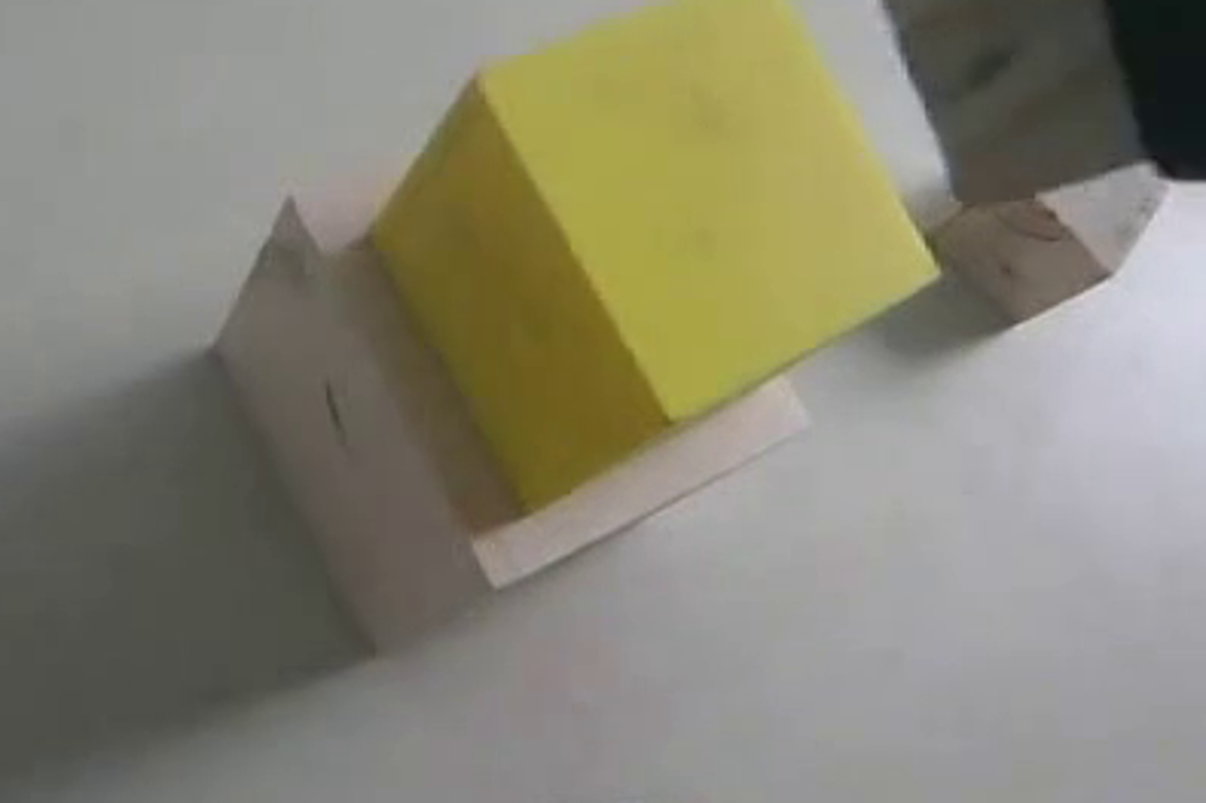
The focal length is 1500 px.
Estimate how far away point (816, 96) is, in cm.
24.8
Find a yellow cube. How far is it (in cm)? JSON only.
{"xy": [651, 209], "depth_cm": 22.9}
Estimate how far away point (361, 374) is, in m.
0.28
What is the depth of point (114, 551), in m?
0.32
